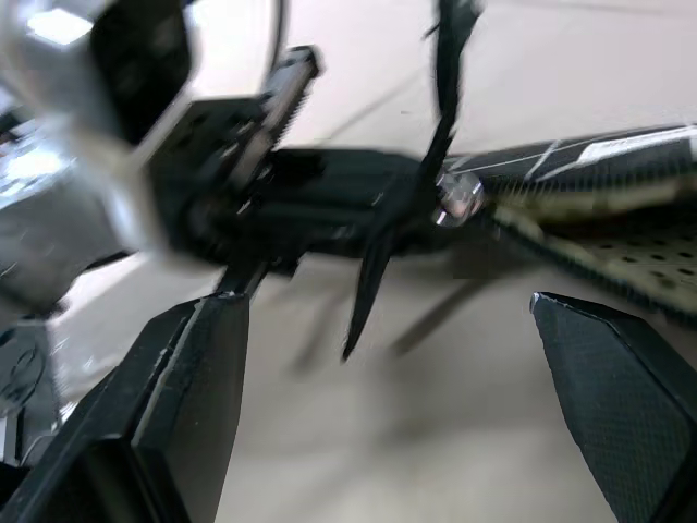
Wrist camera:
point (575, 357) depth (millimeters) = 84
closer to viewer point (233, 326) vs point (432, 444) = point (233, 326)
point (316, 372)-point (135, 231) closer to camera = point (135, 231)
